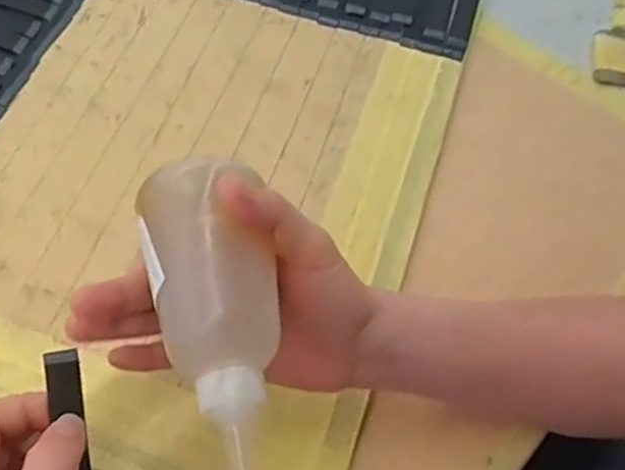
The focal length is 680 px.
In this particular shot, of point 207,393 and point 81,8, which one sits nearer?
point 207,393

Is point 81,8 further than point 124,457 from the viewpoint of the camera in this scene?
Yes

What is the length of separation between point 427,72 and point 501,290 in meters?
0.191

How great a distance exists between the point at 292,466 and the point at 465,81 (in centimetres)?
33.1

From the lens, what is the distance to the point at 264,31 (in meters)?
0.559

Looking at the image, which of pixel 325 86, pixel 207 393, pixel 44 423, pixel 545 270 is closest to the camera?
pixel 207 393

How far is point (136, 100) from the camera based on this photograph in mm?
509

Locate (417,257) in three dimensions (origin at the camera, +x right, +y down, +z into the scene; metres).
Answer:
(0.070, 0.015, 0.482)

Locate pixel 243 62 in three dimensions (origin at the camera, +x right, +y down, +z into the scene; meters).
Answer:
(-0.056, -0.140, 0.542)

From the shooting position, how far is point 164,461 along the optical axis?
0.389 m

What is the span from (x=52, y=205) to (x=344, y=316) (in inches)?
9.32

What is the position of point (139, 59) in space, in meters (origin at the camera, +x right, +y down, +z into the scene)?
(-0.140, -0.142, 0.529)

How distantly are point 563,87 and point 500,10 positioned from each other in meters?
0.090

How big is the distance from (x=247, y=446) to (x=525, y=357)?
0.566 ft

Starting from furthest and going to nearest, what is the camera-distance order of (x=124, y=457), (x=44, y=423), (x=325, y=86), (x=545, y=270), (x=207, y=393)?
(x=325, y=86) → (x=545, y=270) → (x=124, y=457) → (x=44, y=423) → (x=207, y=393)

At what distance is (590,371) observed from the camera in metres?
0.383

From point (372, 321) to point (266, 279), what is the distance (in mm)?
68

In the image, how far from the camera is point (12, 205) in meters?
0.454

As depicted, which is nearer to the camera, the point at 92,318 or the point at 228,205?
the point at 228,205

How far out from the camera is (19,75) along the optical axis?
0.503 meters

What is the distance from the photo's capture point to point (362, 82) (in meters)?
0.547

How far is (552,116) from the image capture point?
55.2 cm

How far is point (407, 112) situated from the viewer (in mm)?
535
